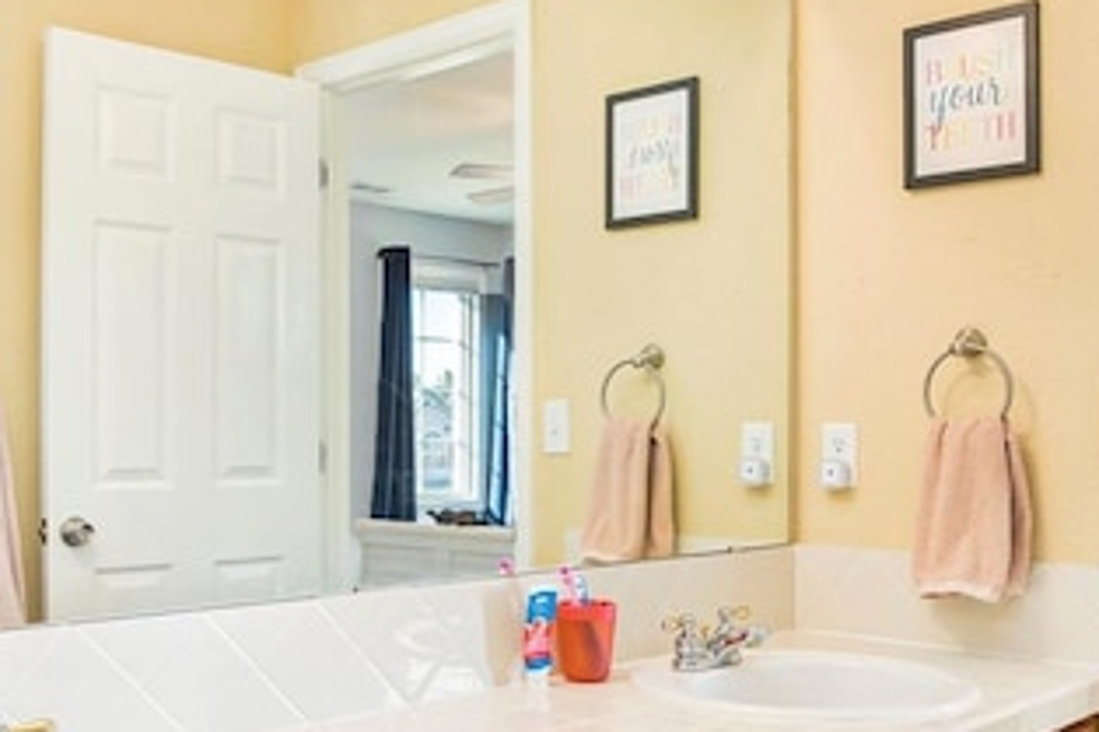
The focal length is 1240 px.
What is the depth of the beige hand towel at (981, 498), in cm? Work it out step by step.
Opposite edges: (985, 416), (971, 601)
Physical size ≈ 29.9 cm
Size in the image = √((985 − 971)² + (601 − 416)²) = 186 px
Depth = focal length × physical size ÷ size in the image = 1240 × 29.9 ÷ 186 = 199.3 cm
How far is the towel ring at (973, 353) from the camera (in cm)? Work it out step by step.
Opposite edges: (921, 382), (1014, 382)
Physical size ≈ 15.6 cm
Size in the image = 1014 − 921 = 93 px
Depth = focal length × physical size ÷ size in the image = 1240 × 15.6 ÷ 93 = 208.0 cm
